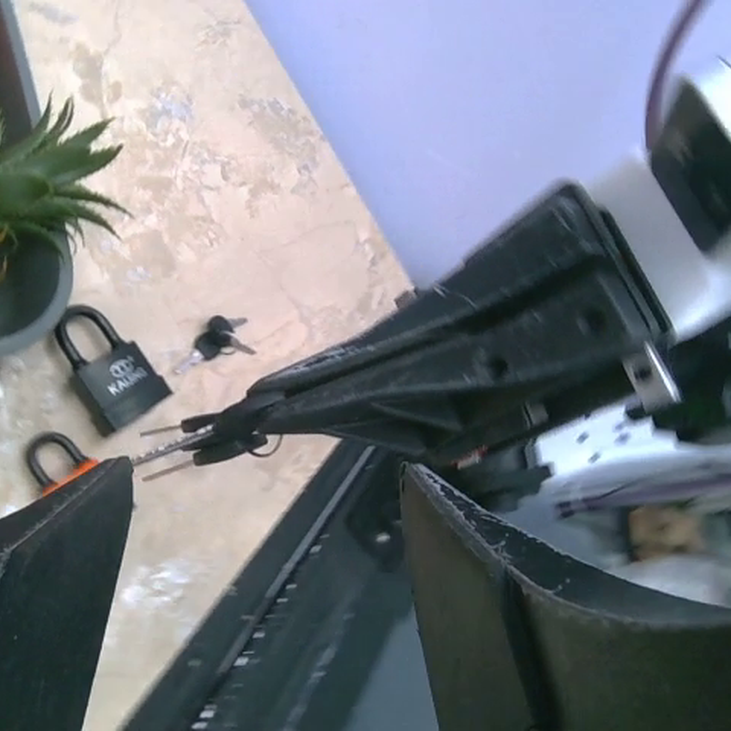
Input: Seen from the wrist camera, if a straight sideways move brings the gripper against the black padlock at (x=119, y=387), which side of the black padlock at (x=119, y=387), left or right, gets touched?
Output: Right
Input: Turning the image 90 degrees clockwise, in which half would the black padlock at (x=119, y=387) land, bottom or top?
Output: Top
